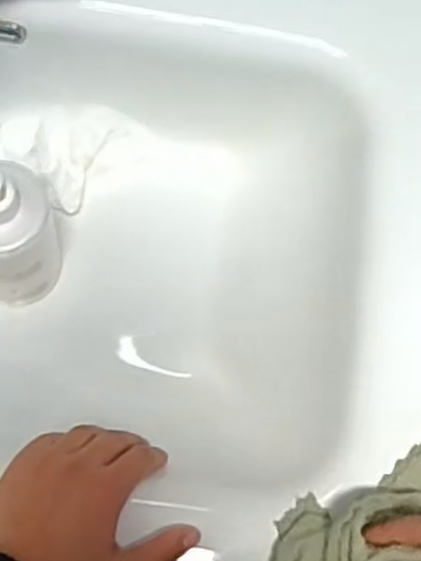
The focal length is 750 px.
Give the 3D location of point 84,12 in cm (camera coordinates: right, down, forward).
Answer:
(-11.2, -23.8, 65.7)

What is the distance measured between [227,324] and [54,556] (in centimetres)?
28.3

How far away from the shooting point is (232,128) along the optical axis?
2.061ft

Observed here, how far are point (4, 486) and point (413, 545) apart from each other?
0.243 m

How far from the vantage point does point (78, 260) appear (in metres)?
0.701

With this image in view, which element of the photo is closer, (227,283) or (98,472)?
(98,472)

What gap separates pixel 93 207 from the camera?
69.1 cm

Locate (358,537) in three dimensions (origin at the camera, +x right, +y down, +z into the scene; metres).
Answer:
(0.085, 0.151, 0.453)

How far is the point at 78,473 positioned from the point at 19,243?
0.163 meters

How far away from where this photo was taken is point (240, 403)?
653 mm

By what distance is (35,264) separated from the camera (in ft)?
1.803

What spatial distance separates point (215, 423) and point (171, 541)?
21.1cm

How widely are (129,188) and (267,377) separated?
20.9 cm

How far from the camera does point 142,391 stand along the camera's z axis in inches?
27.55

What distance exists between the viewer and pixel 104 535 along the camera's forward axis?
44.1cm

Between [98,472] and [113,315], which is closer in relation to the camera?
[98,472]

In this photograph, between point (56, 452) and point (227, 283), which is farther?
point (227, 283)

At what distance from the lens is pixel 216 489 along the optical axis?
0.661 meters

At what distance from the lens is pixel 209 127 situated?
638 mm

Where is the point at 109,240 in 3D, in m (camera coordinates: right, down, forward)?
(-0.095, -0.037, 0.695)

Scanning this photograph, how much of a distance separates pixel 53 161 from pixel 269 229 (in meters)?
0.191
